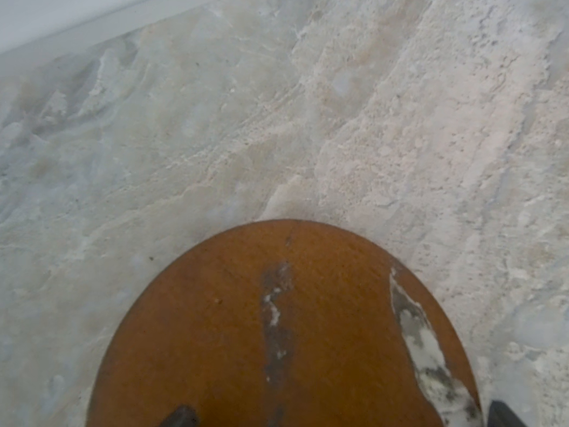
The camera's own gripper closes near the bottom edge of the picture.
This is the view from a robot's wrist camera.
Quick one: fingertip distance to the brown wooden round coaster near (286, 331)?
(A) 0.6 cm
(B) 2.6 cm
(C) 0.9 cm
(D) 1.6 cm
(B)
